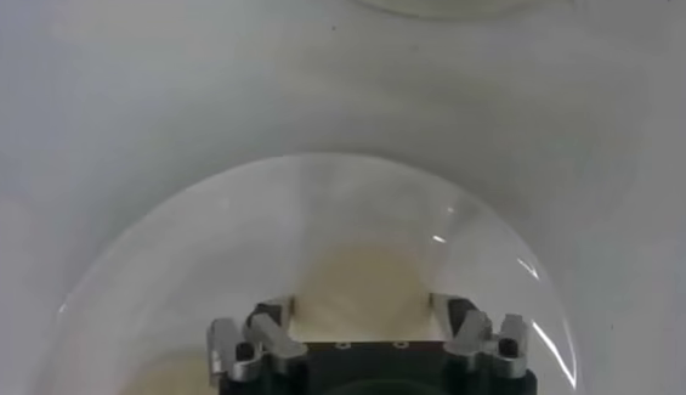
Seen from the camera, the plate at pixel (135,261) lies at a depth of 21.3 centimetres.
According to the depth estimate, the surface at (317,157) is 22.1 centimetres from the camera.
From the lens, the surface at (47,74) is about 21.6 centimetres away.
